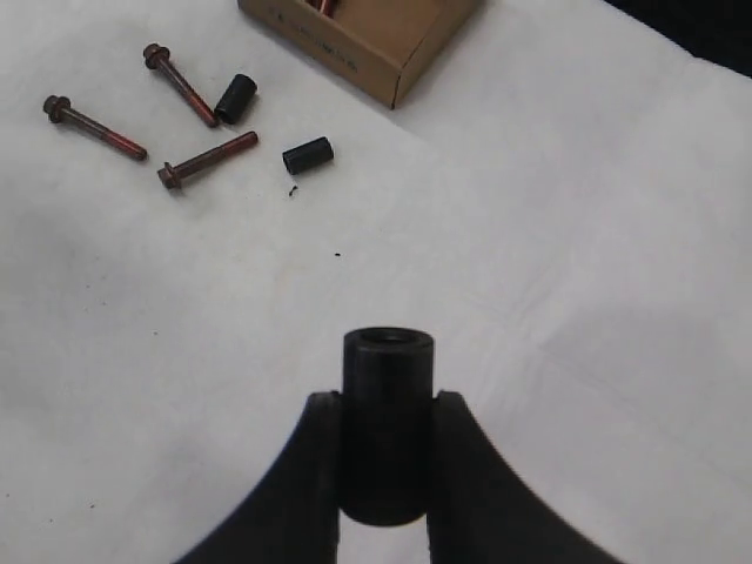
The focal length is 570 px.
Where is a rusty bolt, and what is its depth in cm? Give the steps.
Position in the image: (170, 175)
Endpoints: (161, 179), (256, 145)
Size in the image = √((256 − 161)² + (179 − 145)²) = 101 px
True size ≈ 6.9 cm
Distance = focal length × true size / size in the image = 570 × 6.9 / 101 = 38.9 cm
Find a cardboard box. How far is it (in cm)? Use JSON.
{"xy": [364, 52], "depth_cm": 40.0}
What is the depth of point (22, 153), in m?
0.394
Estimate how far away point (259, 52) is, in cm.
43.2
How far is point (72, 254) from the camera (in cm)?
38.0
